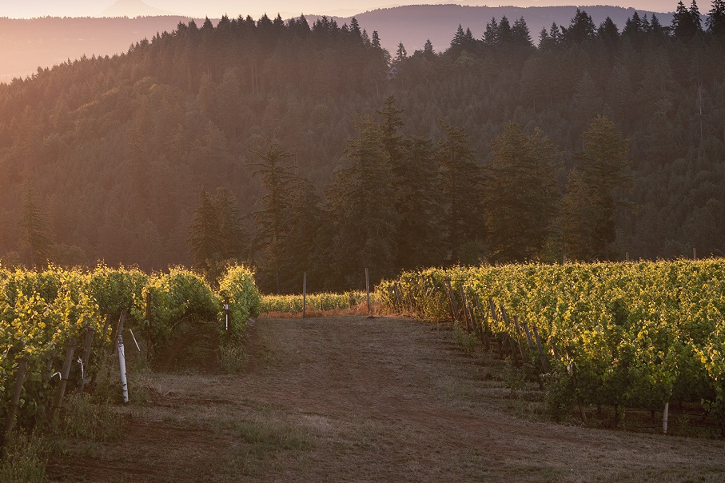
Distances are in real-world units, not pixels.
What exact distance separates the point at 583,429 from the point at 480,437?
2242 millimetres

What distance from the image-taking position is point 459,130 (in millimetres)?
69547

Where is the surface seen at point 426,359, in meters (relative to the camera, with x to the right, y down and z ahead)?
(1.88, 3.49, 24.48)

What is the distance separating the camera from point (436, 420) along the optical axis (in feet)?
54.1

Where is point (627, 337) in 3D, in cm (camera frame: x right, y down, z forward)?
(545, 198, 1717)

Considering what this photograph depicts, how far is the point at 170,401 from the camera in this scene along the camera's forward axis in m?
15.9

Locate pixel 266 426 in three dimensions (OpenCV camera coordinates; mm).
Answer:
(-1650, 3172, 14073)

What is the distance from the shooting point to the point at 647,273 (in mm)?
29327

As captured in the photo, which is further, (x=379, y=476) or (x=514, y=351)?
(x=514, y=351)

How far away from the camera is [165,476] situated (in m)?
11.0

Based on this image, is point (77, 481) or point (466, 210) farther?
point (466, 210)

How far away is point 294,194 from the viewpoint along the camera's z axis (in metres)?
70.9

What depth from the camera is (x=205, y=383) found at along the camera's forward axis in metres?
18.8

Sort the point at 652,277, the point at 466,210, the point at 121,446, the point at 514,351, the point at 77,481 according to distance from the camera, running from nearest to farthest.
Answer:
the point at 77,481 → the point at 121,446 → the point at 514,351 → the point at 652,277 → the point at 466,210

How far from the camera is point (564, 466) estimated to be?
500 inches

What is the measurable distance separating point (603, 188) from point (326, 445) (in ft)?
212

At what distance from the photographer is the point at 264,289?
235 ft

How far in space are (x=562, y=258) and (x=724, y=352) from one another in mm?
56574

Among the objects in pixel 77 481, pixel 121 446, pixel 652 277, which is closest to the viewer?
pixel 77 481

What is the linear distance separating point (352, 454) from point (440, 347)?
1374 centimetres

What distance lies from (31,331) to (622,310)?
15706mm

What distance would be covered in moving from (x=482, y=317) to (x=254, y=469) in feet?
52.7

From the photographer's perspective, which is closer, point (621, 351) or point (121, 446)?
point (121, 446)
